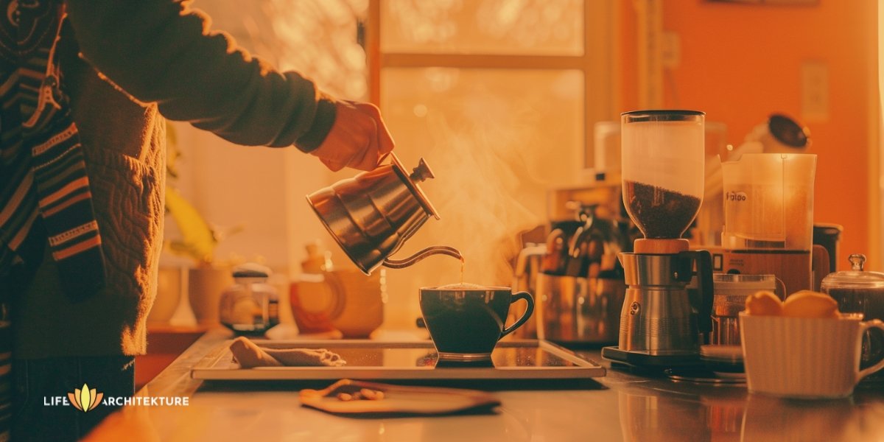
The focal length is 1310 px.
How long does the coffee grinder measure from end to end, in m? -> 0.28 m
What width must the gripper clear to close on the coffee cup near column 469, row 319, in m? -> 0.12 m
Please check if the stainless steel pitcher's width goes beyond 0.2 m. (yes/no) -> no
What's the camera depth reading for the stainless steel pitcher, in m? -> 1.50 m
